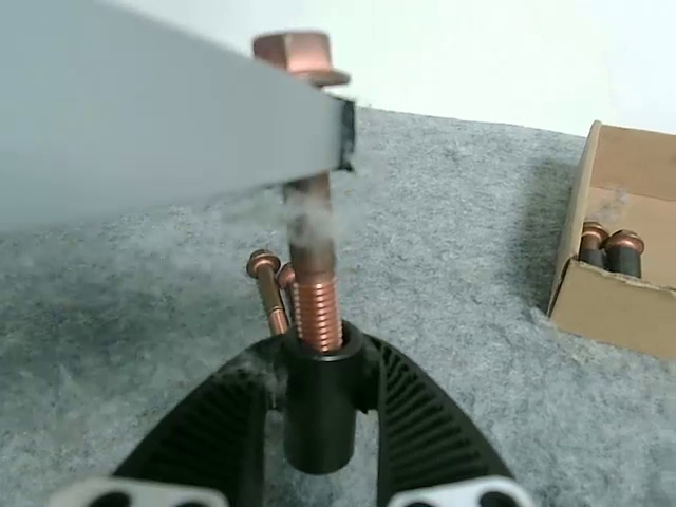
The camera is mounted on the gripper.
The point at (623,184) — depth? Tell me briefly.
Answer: About 14.0 inches from the camera.
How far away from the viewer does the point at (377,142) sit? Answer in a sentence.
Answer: I'd estimate 17.6 inches.
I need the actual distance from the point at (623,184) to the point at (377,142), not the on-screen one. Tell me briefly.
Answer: ~8.1 inches
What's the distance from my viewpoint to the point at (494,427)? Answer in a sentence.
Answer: The camera is 8.6 inches from the point at (494,427).
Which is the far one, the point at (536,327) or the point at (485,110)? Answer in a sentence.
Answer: The point at (485,110) sits farther back.
